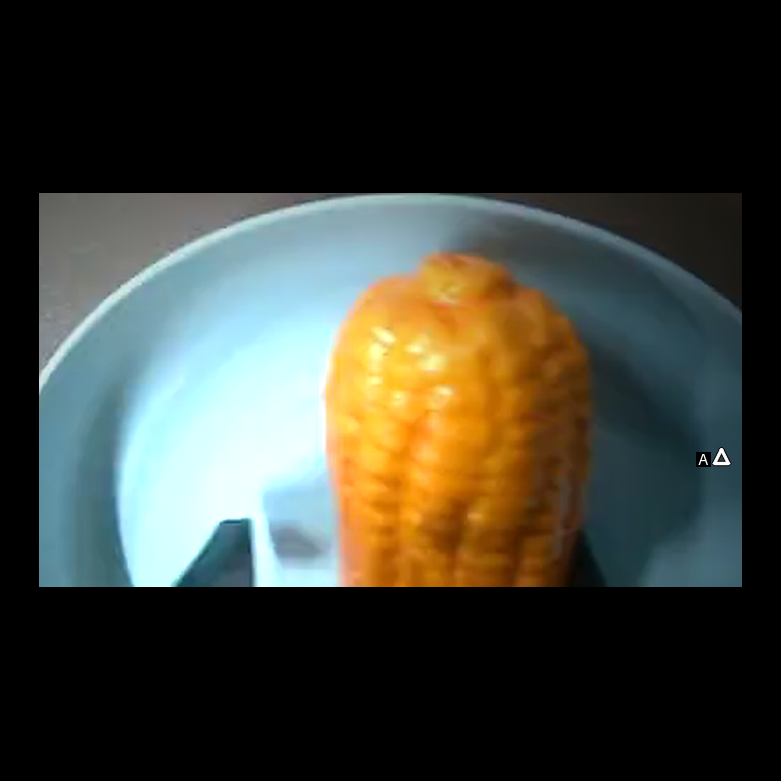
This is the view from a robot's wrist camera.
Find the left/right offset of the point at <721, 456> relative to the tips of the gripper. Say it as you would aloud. Right: seven centimetres
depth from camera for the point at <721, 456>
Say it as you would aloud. Fourteen centimetres
